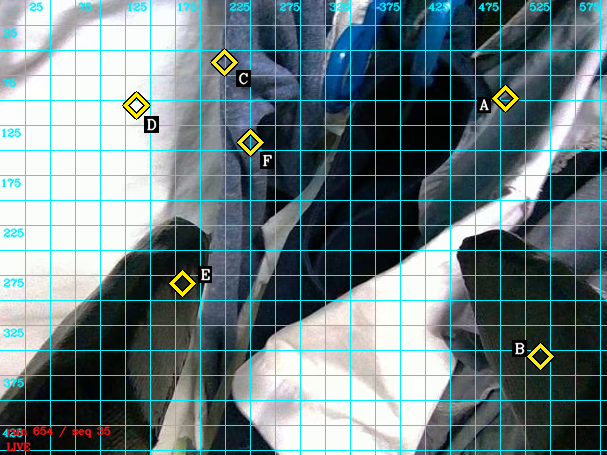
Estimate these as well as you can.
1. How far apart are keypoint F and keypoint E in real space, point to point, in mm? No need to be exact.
115
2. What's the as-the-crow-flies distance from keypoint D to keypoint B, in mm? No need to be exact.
258
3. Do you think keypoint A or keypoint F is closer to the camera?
keypoint F
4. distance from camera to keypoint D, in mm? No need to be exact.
251
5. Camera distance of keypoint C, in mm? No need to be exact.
154
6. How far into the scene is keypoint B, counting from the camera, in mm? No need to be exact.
71
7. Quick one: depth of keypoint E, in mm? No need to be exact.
82
